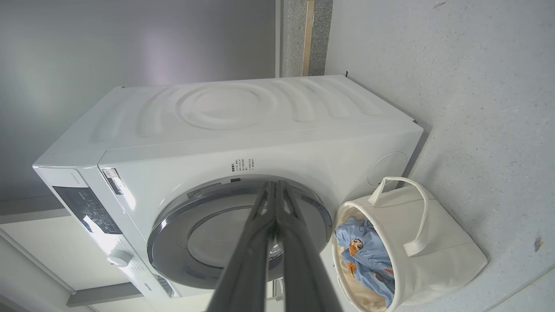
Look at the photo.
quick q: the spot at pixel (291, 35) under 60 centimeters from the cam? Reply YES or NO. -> NO
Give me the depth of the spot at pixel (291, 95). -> about 63.1 centimeters
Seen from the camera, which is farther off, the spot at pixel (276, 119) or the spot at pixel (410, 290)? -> the spot at pixel (276, 119)
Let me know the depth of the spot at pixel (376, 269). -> about 45.3 centimeters
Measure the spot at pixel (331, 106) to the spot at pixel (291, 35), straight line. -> about 64.7 centimeters
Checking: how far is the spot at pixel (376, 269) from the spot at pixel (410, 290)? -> about 8.5 centimeters
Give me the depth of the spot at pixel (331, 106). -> about 57.7 centimeters
